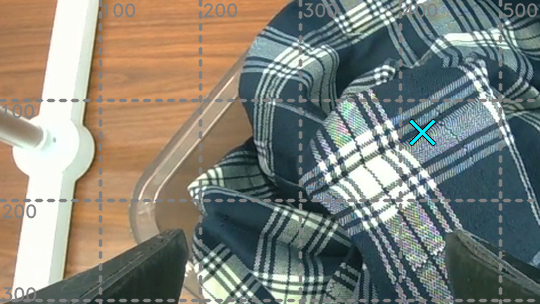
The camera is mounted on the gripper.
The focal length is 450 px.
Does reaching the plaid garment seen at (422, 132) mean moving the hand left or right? Right.
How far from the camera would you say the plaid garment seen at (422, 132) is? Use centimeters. 19.4 centimeters.
